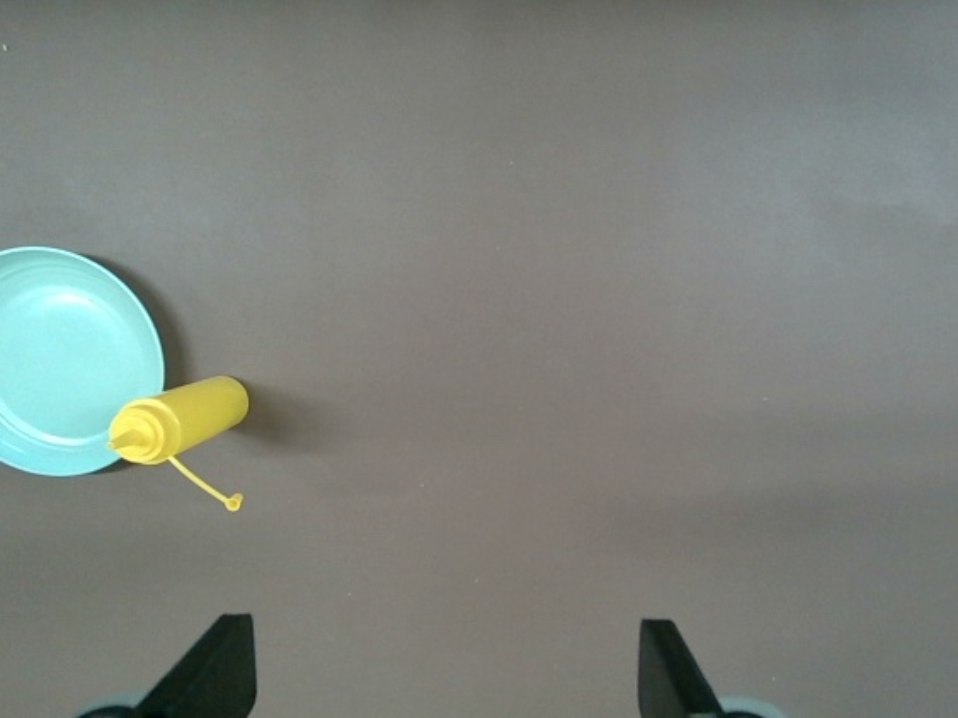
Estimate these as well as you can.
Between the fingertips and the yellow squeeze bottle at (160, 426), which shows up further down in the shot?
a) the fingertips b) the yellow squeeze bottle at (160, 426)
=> a)
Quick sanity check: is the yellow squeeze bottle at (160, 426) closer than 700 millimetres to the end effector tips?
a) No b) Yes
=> b)
